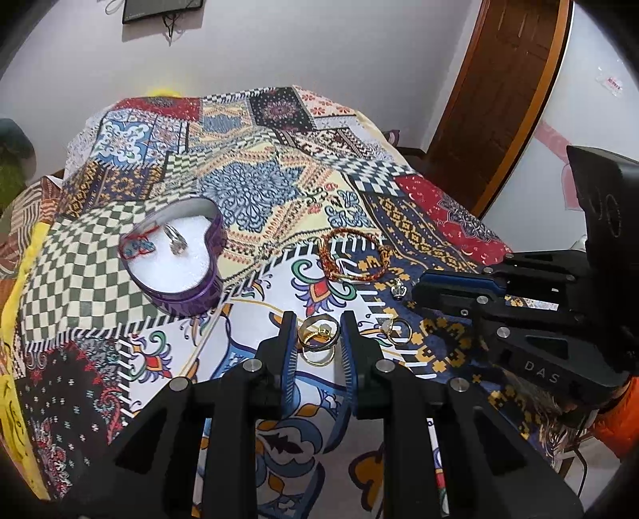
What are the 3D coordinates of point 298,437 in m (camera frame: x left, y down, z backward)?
(0.011, 0.088, -0.096)

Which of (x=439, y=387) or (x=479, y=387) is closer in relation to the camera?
(x=439, y=387)

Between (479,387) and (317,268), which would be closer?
(479,387)

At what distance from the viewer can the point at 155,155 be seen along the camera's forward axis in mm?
347

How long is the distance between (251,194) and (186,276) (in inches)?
4.80

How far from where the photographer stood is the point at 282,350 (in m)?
0.088

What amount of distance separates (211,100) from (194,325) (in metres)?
0.706

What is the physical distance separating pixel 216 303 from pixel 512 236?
1266 mm

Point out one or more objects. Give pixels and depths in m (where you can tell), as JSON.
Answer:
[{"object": "small silver ring", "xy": [397, 288]}, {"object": "wooden door", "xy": [499, 100], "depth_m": 1.118}, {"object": "pale stone", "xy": [399, 331], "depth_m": 0.150}, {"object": "purple heart-shaped tin", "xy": [200, 296], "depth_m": 0.159}]

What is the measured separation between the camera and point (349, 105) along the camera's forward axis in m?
1.407

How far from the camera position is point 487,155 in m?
1.362

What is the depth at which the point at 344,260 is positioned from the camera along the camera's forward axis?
0.185 meters

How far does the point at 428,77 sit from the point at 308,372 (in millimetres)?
2108

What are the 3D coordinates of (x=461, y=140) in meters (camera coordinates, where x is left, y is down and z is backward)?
(-1.116, -0.922, -1.552)

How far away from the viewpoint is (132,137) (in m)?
0.330

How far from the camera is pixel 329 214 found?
218 mm

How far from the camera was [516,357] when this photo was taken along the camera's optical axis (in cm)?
7.2

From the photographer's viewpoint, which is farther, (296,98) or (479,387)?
(296,98)
